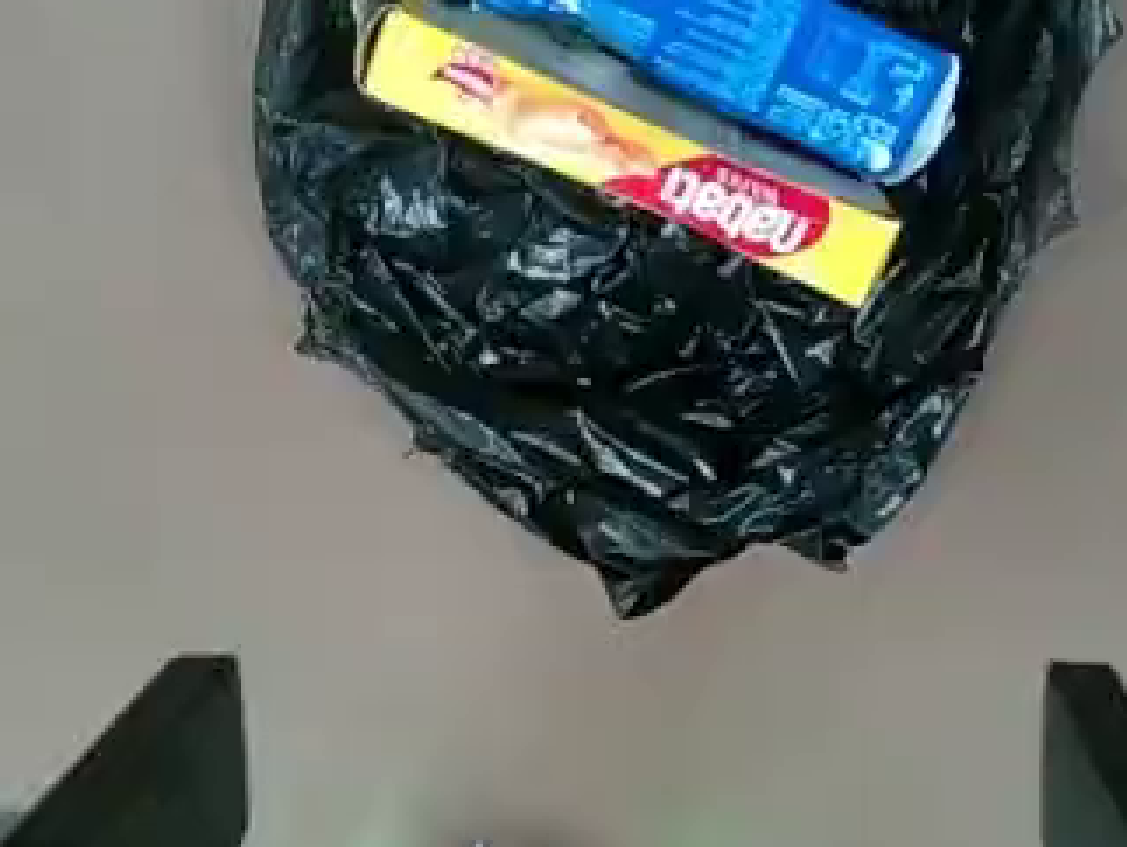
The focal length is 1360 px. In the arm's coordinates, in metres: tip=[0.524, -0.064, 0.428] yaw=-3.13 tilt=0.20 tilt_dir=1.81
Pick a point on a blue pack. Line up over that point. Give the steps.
Blue pack: pixel (712, 26)
Going straight down, the gripper lands at: (671, 63)
Offset right in the picture ≈ 0.015 m
Offset up in the picture ≈ 0.014 m
Picture right, in the arm's axes = (cos(yaw), sin(yaw)) = (cos(-3.13), sin(-3.13)) = (-1.000, -0.012)
Picture up, in the arm's axes = (-sin(yaw), cos(yaw)) = (0.012, -1.000)
Move = offset right · picture right + offset up · picture up = 0.015 · (-1.000, -0.012) + 0.014 · (0.012, -1.000) = (-0.015, -0.014) m
Target = tip + move = (0.524, -0.064) + (-0.015, -0.014) = (0.509, -0.078) m
Length of the move = √((-0.015)² + (-0.014)²) = 0.021 m
Lined up before the move (within 0.02 m)? 0.021 ≥ 0.02, so no
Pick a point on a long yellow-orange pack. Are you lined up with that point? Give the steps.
Long yellow-orange pack: pixel (631, 159)
Going straight down, the gripper lands at: (671, 63)
Offset right in the picture ≈ -0.014 m
Offset up in the picture ≈ -0.027 m
Picture right, in the arm's axes = (cos(yaw), sin(yaw)) = (cos(-3.13), sin(-3.13)) = (-1.000, -0.012)
Picture up, in the arm's axes = (-sin(yaw), cos(yaw)) = (0.012, -1.000)
Move = offset right · picture right + offset up · picture up = -0.014 · (-1.000, -0.012) + (-0.027) · (0.012, -1.000) = (0.014, 0.027) m
Target = tip + move = (0.524, -0.064) + (0.014, 0.027) = (0.538, -0.037) m
Length of the move = √(0.014² + 0.027²) = 0.030 m
Lined up (within 0.02 m)? 0.030 ≥ 0.02, so no
